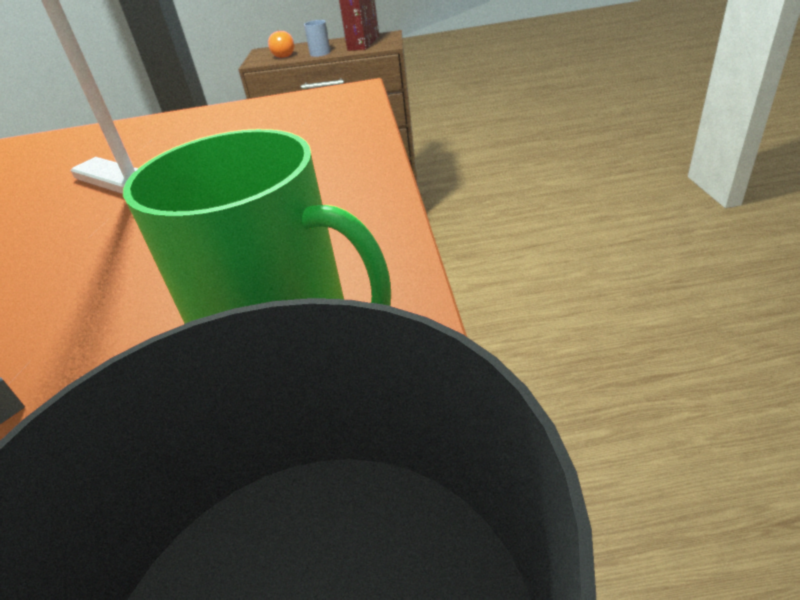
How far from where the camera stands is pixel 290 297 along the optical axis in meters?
0.264

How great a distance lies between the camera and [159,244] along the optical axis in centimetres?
24.2

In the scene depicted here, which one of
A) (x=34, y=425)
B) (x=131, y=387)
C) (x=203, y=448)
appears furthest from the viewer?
(x=203, y=448)

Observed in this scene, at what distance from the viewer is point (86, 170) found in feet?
1.769

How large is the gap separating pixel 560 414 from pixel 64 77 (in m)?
2.866

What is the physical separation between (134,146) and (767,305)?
165.5cm

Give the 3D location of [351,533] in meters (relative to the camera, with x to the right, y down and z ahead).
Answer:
(-0.020, 0.095, 0.229)

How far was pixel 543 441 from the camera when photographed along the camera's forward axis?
0.152 meters

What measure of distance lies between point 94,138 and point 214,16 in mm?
3020

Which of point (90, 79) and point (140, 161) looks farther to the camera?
point (140, 161)

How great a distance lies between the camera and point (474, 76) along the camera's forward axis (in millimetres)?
3363

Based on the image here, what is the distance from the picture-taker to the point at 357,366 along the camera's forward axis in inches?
8.58

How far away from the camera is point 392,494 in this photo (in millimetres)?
241

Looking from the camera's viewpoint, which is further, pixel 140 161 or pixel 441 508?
pixel 140 161

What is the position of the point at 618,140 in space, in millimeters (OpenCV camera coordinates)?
(970, -708, 2486)

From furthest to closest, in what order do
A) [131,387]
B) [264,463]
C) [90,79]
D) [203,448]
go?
[90,79] > [264,463] > [203,448] > [131,387]

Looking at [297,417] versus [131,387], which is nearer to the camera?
[131,387]

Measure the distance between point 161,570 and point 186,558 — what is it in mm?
10

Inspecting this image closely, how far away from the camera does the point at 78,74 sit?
454 mm

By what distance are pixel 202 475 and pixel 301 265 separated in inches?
3.96

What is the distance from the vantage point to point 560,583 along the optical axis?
5.96 inches

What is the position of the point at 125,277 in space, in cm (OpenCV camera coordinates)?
(-19.9, -1.6, 40.6)

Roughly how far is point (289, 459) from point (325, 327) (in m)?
0.081
